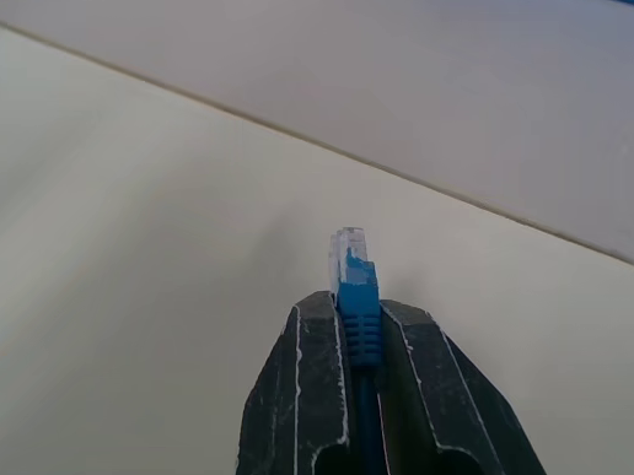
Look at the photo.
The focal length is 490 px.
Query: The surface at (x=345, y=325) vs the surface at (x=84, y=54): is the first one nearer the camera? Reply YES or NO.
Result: YES
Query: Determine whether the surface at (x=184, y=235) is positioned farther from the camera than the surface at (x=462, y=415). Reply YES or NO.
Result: YES
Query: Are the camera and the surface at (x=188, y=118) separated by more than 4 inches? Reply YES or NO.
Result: YES
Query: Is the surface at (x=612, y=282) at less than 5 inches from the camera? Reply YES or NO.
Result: NO
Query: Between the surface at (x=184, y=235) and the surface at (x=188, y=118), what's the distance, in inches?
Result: Best guess: 2.4 inches.
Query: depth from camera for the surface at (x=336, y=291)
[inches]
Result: About 3.5 inches from the camera.
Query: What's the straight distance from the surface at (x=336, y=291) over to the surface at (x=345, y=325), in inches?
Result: ~0.3 inches
